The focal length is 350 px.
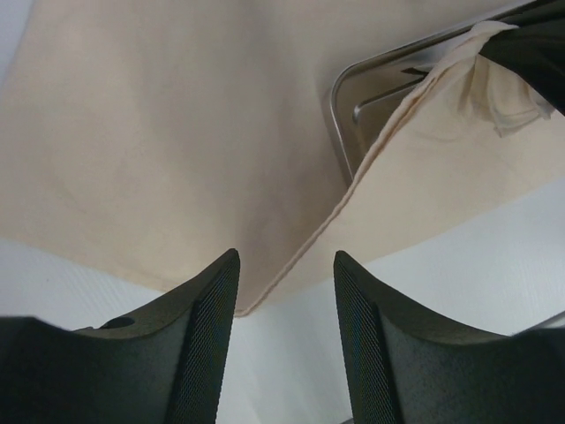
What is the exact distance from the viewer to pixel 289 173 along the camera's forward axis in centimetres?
31.4

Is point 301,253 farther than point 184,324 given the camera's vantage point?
Yes

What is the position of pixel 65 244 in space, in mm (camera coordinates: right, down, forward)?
(-188, 25, 287)

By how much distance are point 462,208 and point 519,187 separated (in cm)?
7.3

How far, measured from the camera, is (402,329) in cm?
7.0

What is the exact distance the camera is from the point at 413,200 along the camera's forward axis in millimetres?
347

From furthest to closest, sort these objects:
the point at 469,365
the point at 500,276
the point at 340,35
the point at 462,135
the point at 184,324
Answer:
the point at 500,276, the point at 462,135, the point at 340,35, the point at 184,324, the point at 469,365

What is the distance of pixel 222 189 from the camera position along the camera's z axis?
1.000 ft

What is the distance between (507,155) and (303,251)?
9.35 inches

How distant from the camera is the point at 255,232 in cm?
32.0

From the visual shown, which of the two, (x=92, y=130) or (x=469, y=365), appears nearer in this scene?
(x=469, y=365)

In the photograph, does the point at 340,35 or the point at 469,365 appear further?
the point at 340,35

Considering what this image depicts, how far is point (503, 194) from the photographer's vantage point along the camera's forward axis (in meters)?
0.370

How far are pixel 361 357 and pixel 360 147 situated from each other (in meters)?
0.251

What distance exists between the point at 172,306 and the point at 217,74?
24.2 cm

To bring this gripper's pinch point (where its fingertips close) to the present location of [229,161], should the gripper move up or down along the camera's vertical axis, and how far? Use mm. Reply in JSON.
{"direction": "up", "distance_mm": 67}

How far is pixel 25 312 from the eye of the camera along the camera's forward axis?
29.3 cm

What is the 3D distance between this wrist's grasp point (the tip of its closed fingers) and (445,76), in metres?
0.167

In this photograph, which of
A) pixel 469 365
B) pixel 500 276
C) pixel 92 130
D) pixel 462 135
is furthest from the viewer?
pixel 500 276

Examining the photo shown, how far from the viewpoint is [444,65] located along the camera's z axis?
214 mm

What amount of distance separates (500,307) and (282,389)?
0.901ft

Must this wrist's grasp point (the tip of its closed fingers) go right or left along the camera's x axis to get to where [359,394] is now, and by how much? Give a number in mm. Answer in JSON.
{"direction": "right", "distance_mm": 22}

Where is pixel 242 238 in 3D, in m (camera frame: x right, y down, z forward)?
(-0.043, 0.023, 0.319)

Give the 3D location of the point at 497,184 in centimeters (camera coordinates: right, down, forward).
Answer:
(22.3, -3.2, 36.5)

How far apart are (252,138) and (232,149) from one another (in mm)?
20

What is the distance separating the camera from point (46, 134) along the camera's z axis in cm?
26.7

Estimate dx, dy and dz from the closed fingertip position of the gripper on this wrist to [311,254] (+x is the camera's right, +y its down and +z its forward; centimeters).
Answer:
(2.3, 1.9, 18.9)
